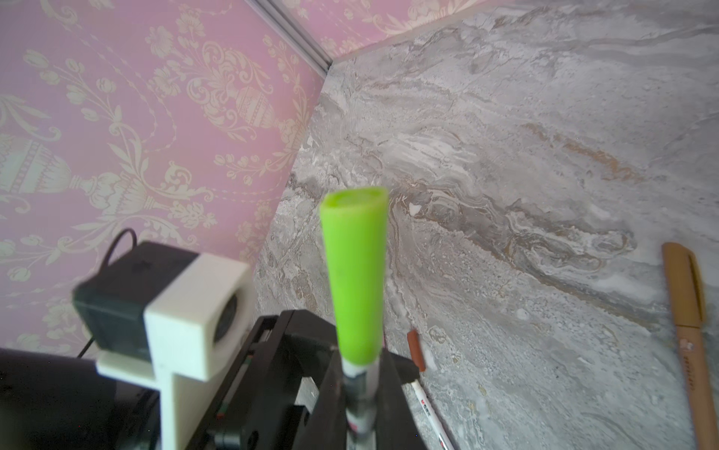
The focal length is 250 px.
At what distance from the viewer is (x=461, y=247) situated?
12.30 inches

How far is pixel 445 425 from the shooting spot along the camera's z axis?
0.882ft

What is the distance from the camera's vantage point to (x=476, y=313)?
0.922ft

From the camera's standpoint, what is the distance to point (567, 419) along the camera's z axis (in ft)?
0.703

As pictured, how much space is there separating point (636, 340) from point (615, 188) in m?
0.125

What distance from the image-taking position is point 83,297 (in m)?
0.074

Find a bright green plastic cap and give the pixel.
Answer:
(355, 273)

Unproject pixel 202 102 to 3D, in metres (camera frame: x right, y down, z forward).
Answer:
(-0.337, -0.236, 0.539)

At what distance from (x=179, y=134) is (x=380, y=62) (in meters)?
0.440

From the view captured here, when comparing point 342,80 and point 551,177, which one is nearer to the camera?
point 551,177

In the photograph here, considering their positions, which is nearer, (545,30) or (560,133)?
(560,133)

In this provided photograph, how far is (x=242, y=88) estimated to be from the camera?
589mm

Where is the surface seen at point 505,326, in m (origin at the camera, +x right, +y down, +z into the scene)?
(0.151, 0.102, 0.260)

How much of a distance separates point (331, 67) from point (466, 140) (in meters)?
0.459

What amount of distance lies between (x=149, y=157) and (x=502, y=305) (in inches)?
25.22

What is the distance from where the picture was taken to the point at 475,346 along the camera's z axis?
10.70 inches

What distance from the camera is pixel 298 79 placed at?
0.679m

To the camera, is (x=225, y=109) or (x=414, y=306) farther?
(x=225, y=109)
